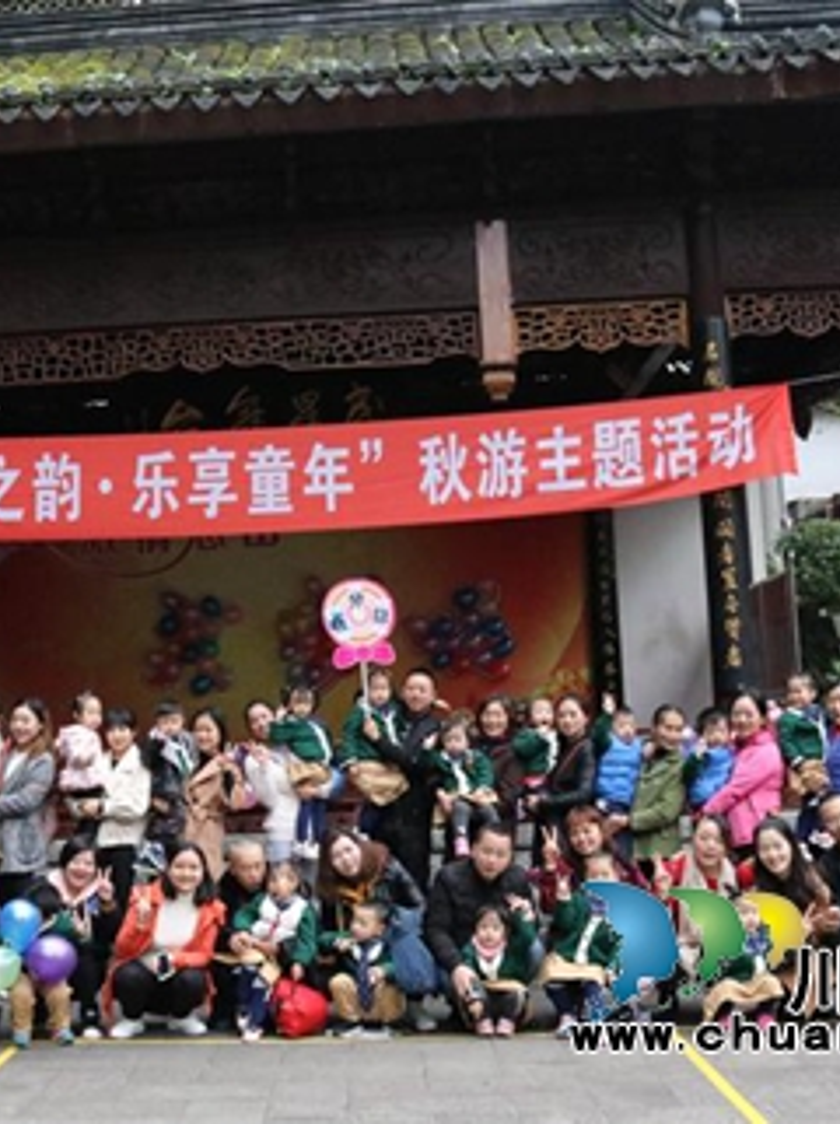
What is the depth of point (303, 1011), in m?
6.555
